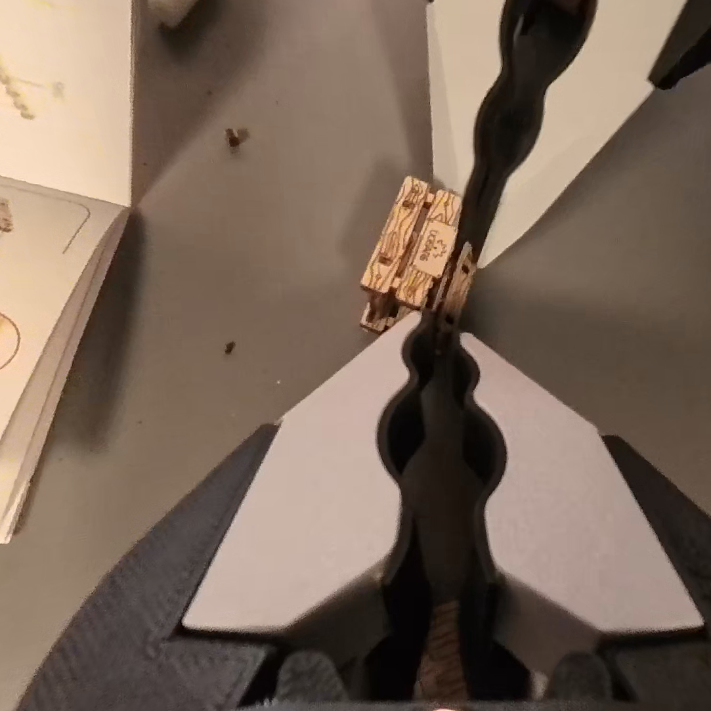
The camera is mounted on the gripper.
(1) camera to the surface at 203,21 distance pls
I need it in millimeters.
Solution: I'd estimate 185 mm.
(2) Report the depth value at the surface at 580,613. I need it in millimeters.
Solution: Estimated at 60 mm.
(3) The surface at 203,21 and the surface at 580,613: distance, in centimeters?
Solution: They're about 19.9 cm apart.
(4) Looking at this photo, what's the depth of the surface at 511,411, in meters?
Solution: Close to 0.097 m.
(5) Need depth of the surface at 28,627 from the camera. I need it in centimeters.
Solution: Its depth is about 12.7 cm.
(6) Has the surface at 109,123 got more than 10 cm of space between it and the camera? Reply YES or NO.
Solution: YES.
